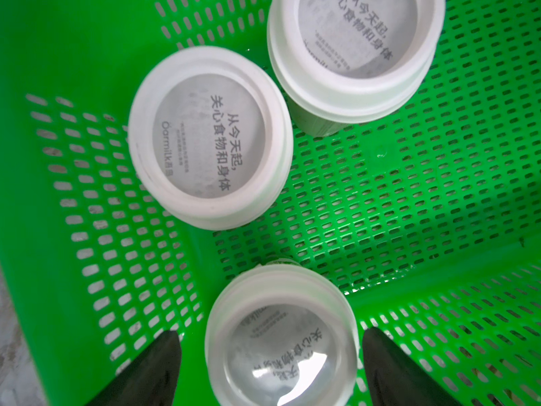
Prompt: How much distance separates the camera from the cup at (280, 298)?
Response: Roughly 0.089 metres.

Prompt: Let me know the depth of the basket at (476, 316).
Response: Roughly 0.134 metres.

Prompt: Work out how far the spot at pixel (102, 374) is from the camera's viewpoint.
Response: Roughly 0.091 metres.

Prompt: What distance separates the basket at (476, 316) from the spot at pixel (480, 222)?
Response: Roughly 0.068 metres.

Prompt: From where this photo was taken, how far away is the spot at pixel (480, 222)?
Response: Roughly 0.167 metres.

